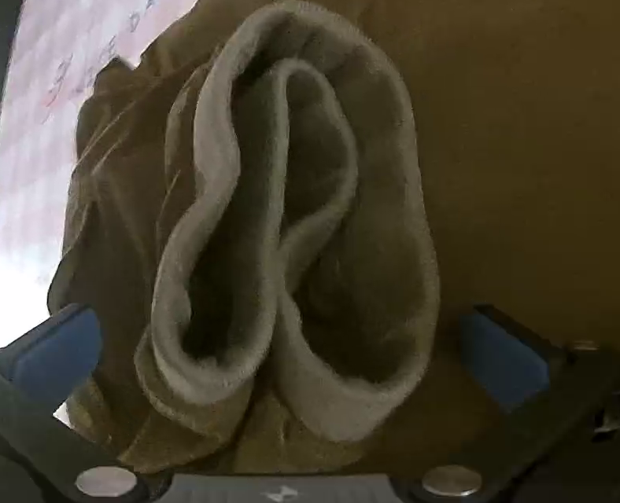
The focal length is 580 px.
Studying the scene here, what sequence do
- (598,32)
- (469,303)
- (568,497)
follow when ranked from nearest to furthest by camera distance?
(568,497) → (598,32) → (469,303)

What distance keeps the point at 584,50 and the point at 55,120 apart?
0.413m

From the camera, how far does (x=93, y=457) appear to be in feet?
0.213

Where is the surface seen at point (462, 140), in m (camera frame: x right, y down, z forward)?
(0.043, -0.031, 0.160)

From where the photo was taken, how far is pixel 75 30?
1.429 feet

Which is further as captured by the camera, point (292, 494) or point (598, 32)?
point (598, 32)

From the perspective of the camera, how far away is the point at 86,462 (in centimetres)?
6.4

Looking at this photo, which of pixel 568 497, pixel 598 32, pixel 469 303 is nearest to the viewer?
pixel 568 497

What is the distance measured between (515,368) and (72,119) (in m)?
0.390

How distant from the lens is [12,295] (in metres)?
0.459

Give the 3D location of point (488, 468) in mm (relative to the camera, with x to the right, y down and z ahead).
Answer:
(22, 27, 66)

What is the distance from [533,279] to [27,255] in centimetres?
40.9

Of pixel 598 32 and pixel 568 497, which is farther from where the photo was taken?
pixel 598 32

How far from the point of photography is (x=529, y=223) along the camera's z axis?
0.147 m

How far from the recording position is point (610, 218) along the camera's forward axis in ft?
0.430

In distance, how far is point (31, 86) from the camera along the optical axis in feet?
1.630

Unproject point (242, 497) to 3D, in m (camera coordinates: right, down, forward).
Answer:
(-0.007, 0.027, 0.060)

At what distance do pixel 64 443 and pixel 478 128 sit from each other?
5.19 inches

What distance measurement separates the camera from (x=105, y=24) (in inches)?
15.26

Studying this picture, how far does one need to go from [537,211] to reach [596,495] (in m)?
0.100

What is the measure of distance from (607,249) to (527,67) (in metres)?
0.052

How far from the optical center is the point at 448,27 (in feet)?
0.520
